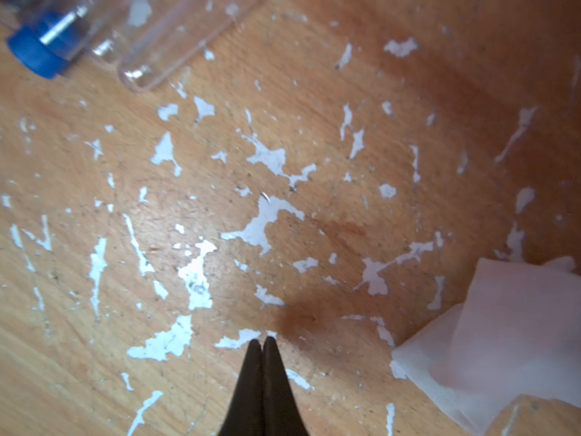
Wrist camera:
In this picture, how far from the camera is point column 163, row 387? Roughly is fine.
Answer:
approximately 0.12 metres
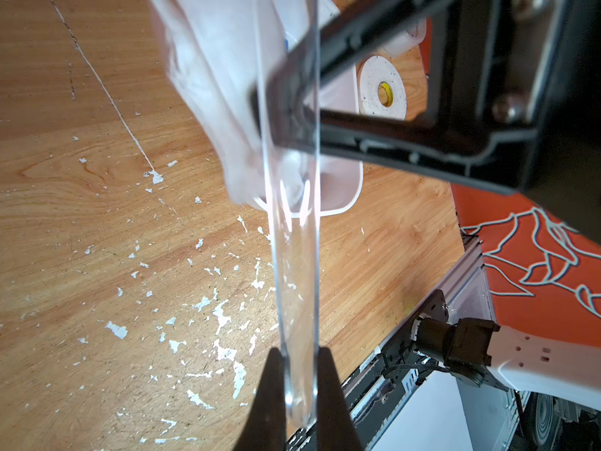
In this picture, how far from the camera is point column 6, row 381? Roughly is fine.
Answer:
approximately 0.20 metres
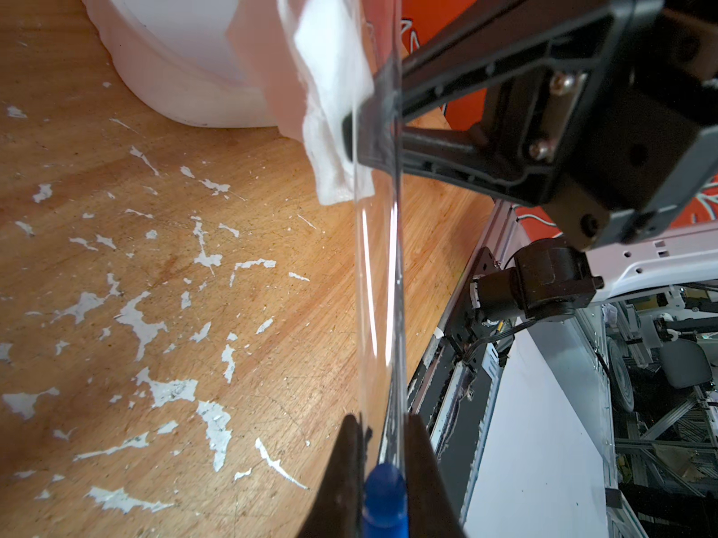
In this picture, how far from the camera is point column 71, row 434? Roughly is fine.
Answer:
approximately 0.16 metres
